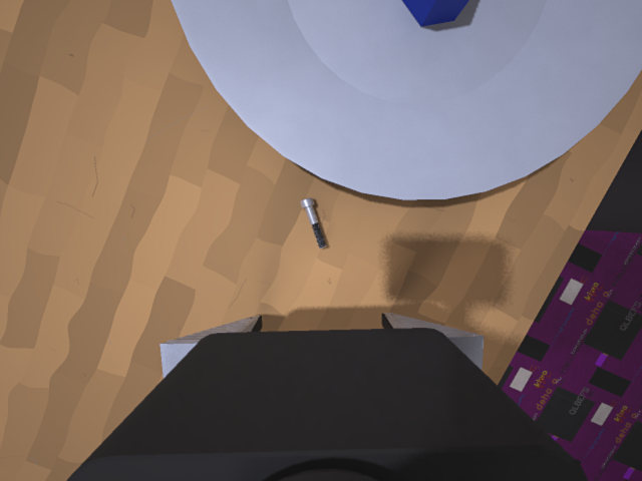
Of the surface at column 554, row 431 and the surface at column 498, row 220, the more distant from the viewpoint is the surface at column 554, row 431.
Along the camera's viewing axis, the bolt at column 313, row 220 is 13.4 centimeters out.
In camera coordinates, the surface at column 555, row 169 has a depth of 14.2 centimeters.
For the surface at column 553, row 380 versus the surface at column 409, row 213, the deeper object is the surface at column 553, row 380.
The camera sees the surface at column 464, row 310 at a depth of 15.0 centimeters.
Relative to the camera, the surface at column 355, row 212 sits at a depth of 14.1 centimeters.
